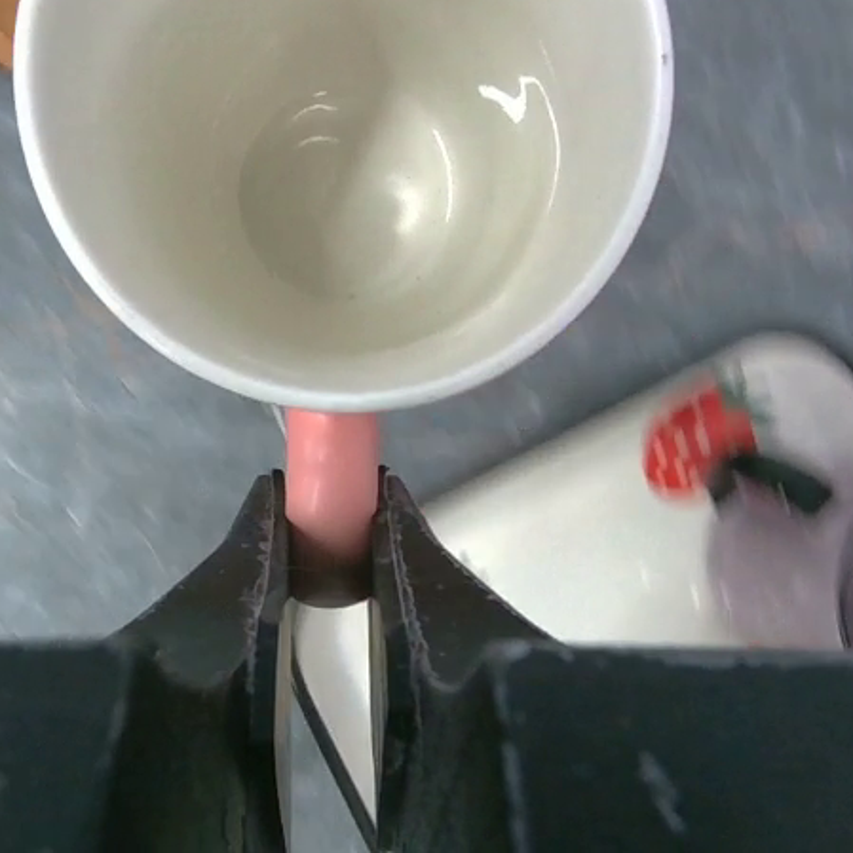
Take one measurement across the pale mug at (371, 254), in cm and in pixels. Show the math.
Actual size: about 6.8 cm
Edge pixels: (67, 254), (624, 254)
Size in the image = 624 - 67 = 557 px
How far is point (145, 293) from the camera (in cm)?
10.7
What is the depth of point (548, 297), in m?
0.108
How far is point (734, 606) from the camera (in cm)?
32.4
